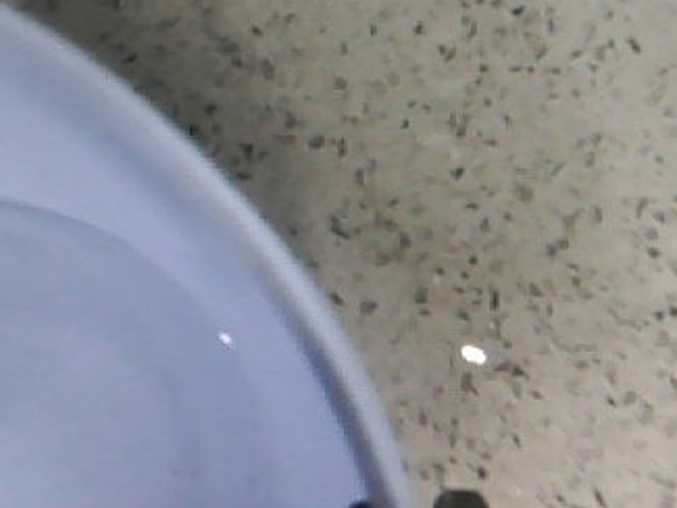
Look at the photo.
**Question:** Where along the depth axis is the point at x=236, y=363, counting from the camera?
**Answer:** Looks like 15.6 centimetres.

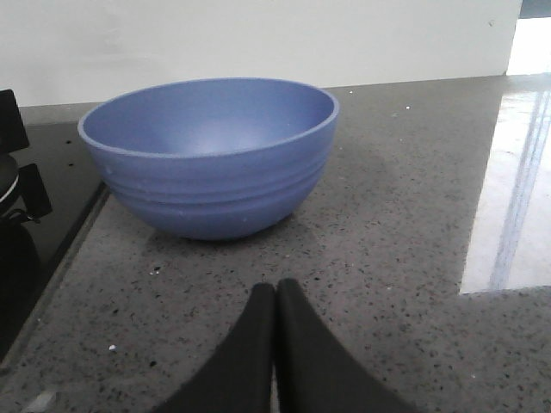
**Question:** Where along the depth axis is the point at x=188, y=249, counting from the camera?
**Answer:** Looks like 25.3 centimetres.

